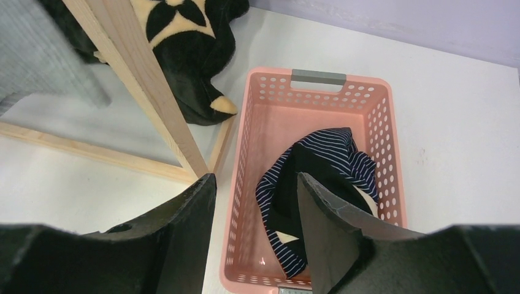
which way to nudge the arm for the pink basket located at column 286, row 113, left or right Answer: right
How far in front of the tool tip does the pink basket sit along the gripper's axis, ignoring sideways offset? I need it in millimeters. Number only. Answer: 250
